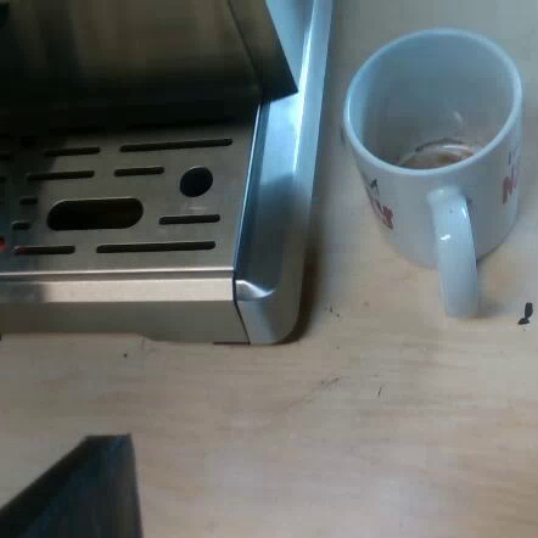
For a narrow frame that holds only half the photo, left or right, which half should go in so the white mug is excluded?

Left.

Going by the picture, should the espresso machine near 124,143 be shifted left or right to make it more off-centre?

Left.

